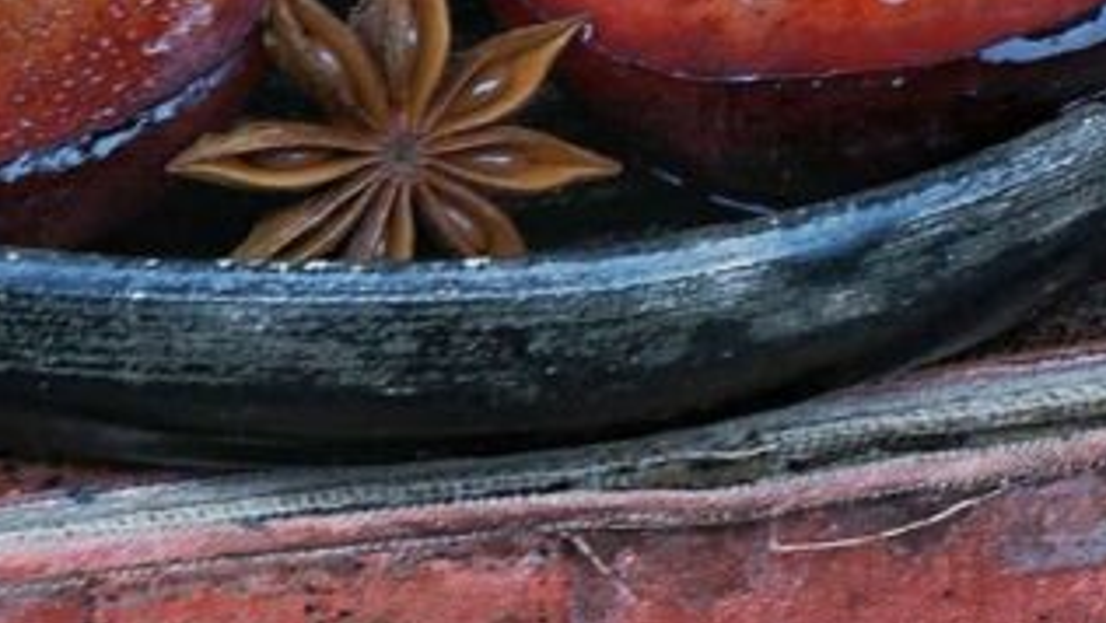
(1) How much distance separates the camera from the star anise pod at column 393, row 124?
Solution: Approximately 18.1 inches.
